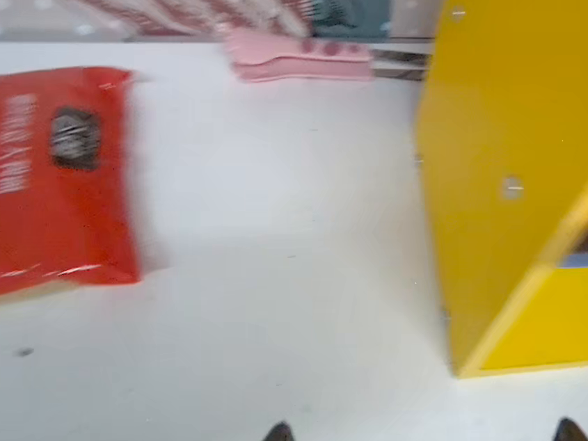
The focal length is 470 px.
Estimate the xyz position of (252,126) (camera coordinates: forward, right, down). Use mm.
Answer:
(404, -29, -73)

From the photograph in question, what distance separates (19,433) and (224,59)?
29.2 centimetres

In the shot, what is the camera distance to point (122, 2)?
47.4 centimetres

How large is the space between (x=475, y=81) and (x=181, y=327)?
0.724 feet

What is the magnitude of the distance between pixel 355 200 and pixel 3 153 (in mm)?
218

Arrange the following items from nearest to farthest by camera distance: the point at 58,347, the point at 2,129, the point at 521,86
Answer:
the point at 521,86
the point at 58,347
the point at 2,129

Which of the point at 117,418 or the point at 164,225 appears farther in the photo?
the point at 164,225

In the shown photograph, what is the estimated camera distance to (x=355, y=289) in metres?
0.324

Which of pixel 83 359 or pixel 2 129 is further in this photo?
pixel 2 129

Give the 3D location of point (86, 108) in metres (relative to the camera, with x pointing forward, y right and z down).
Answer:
(0.364, -0.134, -0.074)

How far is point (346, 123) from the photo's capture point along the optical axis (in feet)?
1.331

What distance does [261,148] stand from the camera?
0.392m

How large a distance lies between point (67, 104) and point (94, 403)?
18.0 centimetres

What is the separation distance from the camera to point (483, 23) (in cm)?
22.4

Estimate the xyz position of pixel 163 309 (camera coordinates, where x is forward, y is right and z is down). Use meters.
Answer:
(0.324, -0.073, 0.049)

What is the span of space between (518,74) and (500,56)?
2.4 centimetres

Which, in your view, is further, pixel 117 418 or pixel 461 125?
pixel 117 418

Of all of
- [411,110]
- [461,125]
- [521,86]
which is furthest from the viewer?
[411,110]

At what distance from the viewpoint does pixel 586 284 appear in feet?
0.992

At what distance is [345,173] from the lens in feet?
1.234

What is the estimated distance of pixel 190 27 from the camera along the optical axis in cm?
49.2

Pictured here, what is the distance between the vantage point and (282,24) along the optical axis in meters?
0.492

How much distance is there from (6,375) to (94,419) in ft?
0.177
